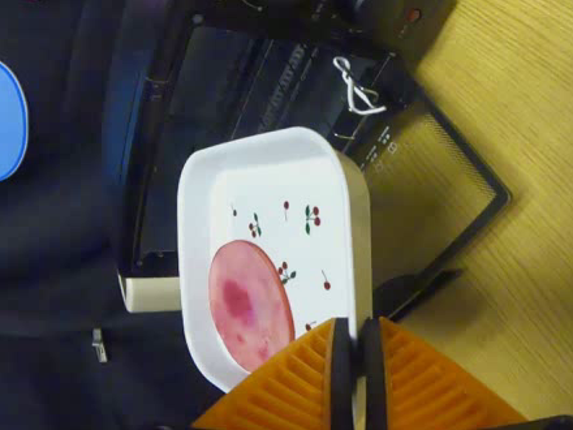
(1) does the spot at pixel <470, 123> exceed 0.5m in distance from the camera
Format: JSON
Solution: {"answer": false}
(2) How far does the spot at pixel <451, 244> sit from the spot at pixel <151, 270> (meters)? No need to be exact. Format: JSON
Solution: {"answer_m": 0.25}
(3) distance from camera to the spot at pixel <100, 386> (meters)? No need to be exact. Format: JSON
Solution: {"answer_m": 0.82}
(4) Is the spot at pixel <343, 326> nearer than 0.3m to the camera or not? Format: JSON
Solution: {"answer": true}
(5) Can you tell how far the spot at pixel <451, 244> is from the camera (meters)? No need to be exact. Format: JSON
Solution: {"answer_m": 0.29}
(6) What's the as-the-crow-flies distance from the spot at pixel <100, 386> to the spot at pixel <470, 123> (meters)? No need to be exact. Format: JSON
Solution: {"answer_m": 0.93}
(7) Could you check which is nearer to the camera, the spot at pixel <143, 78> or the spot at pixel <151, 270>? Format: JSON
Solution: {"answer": "spot at pixel <143, 78>"}
